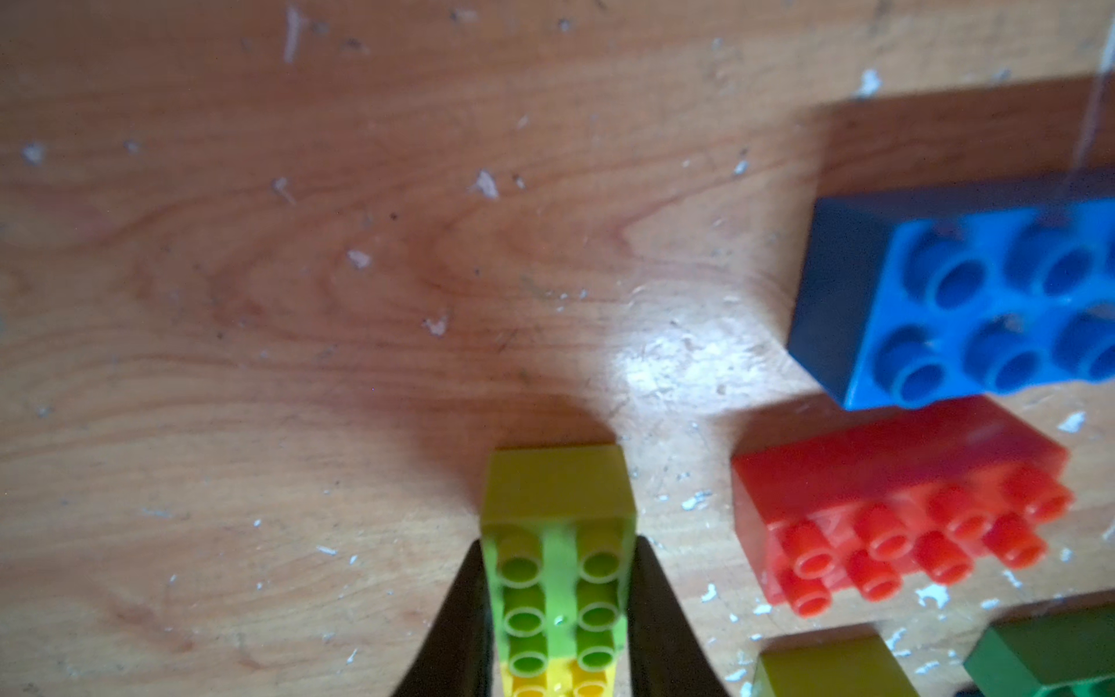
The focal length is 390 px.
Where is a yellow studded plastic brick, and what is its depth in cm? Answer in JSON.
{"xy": [842, 669], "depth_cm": 14.4}
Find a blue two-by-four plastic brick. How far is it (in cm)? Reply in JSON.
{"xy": [958, 288], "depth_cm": 5.8}
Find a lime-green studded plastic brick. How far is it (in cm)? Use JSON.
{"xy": [559, 502], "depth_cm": 8.1}
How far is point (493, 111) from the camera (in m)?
0.061
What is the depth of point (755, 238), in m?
0.075
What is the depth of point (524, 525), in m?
0.078
